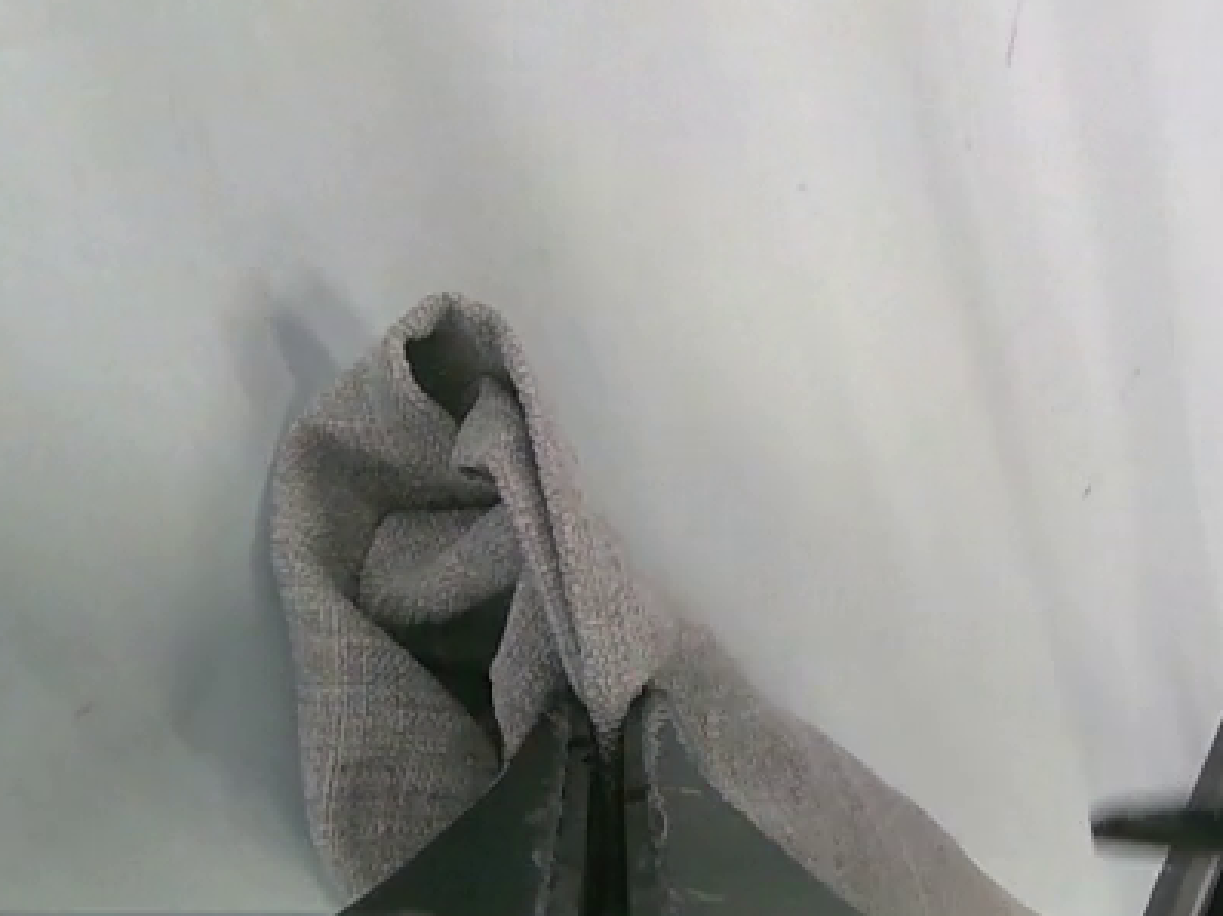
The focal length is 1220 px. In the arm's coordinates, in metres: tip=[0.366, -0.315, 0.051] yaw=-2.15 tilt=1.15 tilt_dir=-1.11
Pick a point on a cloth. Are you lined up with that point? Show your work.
Cloth: pixel (450, 576)
Spot straight below the gripper: (455, 698)
Gap right in the picture: about -0.005 m
Gap up in the picture: about 0.017 m
Picture right, in the arm's axes = (cos(yaw), sin(yaw)) = (cos(-2.15), sin(-2.15)) = (-0.547, -0.837)
Picture up, in the arm's axes = (-sin(yaw), cos(yaw)) = (0.837, -0.547)
Move = gap right * picture right + gap up * picture up = -0.005 * (-0.547, -0.837) + 0.017 * (0.837, -0.547) = (0.017, -0.005) m
Goal = tip + move = (0.366, -0.315) + (0.017, -0.005) = (0.383, -0.320) m
Distance to move = sqrt(0.017^2 + (-0.005)^2) = 0.018 m
Lined up (within 0.02 m)? 0.018 < 0.02, so yes
